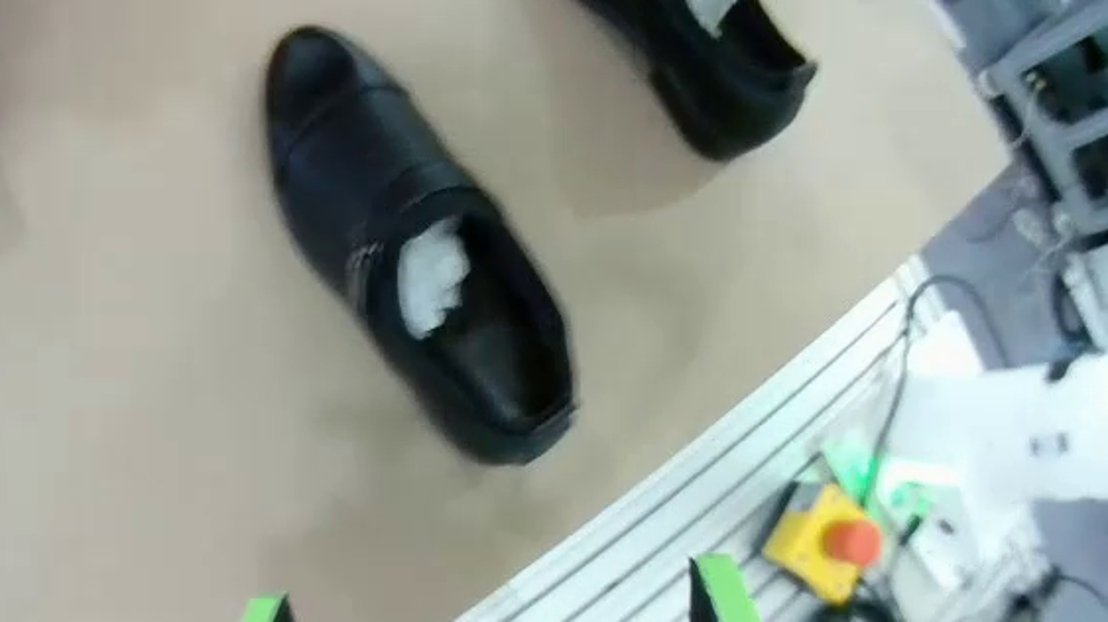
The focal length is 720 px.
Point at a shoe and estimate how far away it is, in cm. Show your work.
Location: (388, 219)
Edges: (345, 298), (481, 191)
Size in the image = sqrt((481 - 345)^2 + (298 - 191)^2) = 173 px
Real size ≈ 8.2 cm
Distance = focal length * real size / size in the image = 720 * 8.2 / 173 = 34.1 cm
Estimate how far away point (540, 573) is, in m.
0.54
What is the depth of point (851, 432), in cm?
59.2
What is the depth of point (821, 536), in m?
0.53
